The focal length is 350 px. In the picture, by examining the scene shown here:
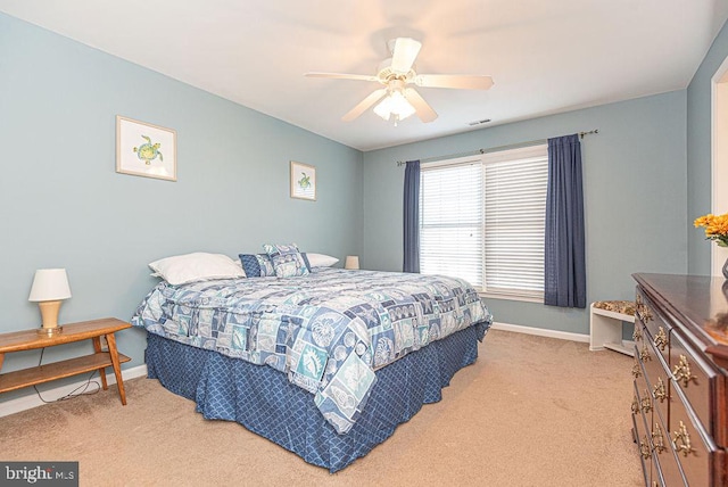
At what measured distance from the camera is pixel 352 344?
1746mm

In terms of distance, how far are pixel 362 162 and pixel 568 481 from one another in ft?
15.9

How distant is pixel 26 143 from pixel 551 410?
13.2 feet

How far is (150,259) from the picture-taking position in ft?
10.0

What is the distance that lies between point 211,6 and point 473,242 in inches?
151

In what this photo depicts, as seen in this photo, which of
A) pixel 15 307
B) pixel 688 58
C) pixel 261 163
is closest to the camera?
pixel 15 307

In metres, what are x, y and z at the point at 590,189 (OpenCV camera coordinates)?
(2.54, -0.61, 3.90)

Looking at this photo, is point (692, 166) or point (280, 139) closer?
point (692, 166)

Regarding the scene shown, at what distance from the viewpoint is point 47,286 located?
7.32 feet

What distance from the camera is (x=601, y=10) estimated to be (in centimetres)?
225

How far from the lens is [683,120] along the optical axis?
342cm

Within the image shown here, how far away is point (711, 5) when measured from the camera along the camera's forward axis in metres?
2.18

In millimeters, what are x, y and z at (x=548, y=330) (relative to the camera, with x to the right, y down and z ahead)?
(2216, 1043, 4168)

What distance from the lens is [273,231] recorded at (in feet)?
13.7

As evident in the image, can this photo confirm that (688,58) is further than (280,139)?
No

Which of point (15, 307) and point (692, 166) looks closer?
point (15, 307)

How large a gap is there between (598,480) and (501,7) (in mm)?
2705

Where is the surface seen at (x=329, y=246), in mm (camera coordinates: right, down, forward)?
(-501, 41, 5020)

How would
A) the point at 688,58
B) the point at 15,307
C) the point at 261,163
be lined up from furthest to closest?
1. the point at 261,163
2. the point at 688,58
3. the point at 15,307

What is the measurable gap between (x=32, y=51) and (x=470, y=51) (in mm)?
3169

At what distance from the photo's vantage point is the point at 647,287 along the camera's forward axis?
1.40m

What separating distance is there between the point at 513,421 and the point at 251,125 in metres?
3.72

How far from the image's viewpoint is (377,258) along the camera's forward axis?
18.3 ft
